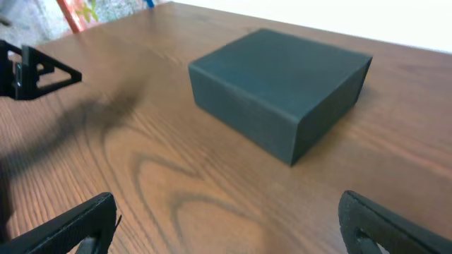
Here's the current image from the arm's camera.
the box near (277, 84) approach depth from the gripper tips ... 21.7 cm
lateral correction for the box ... Right: 6.7 cm
